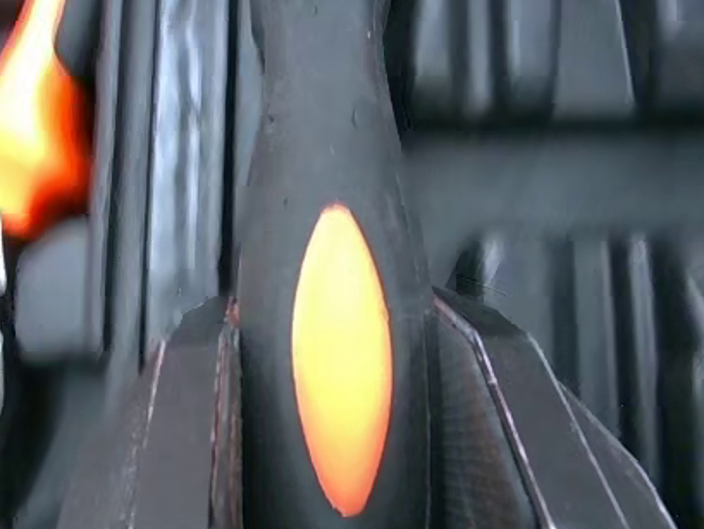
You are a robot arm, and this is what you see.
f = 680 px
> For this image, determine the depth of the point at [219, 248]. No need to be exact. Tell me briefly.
11 cm.
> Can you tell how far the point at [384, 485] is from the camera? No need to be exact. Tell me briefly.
Around 8 cm.
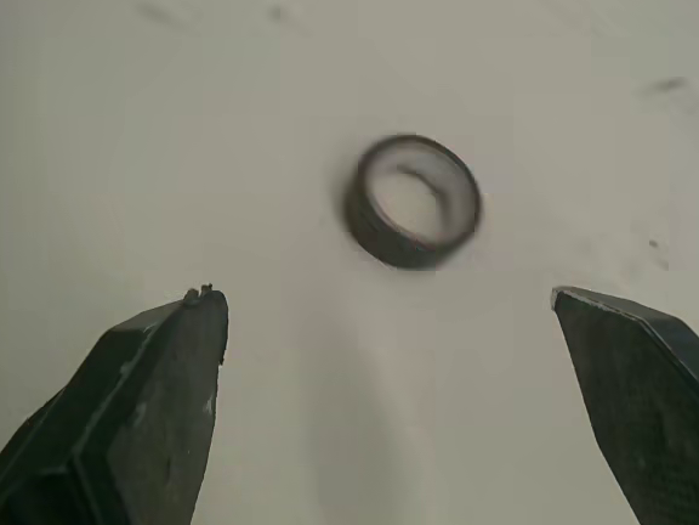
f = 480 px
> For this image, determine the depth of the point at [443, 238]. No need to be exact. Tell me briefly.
18 cm.
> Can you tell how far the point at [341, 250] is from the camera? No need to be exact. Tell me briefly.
Around 18 cm.
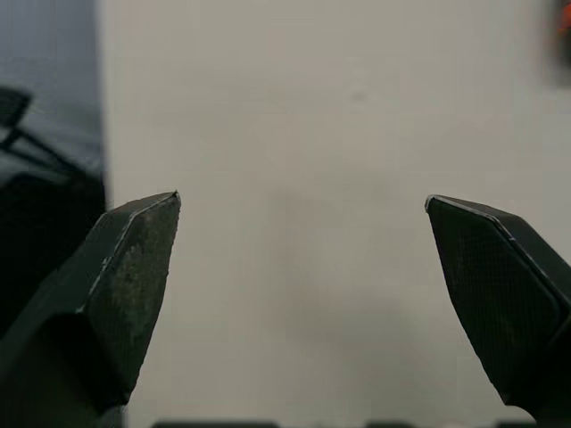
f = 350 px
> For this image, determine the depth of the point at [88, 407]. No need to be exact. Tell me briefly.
6 cm.
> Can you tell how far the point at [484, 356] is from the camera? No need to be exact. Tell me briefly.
Around 7 cm.
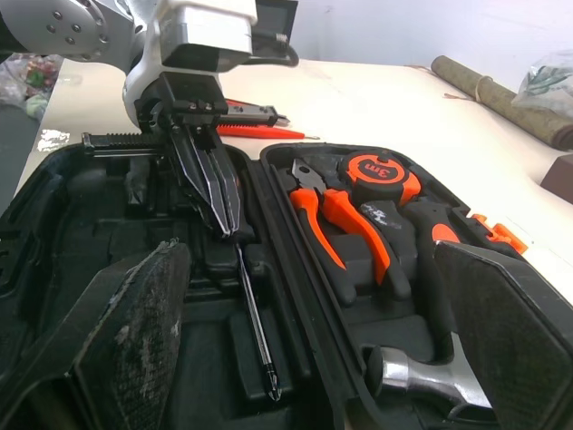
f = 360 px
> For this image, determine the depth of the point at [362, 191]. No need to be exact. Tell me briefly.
28 cm.
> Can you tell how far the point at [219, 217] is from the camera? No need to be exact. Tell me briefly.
Around 20 cm.
